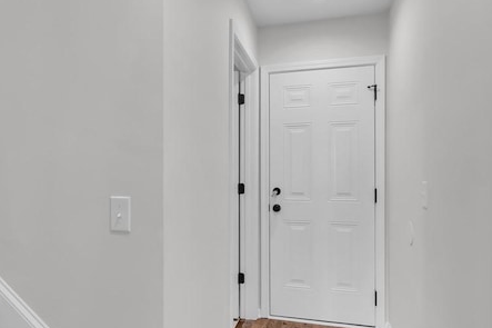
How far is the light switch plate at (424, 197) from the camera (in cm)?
187.0
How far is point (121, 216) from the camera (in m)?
1.443
